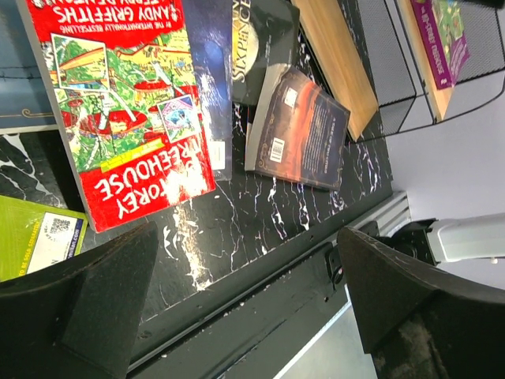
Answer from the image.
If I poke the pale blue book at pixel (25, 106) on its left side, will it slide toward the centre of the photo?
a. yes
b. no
a

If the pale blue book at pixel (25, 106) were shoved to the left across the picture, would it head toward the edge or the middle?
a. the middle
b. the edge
b

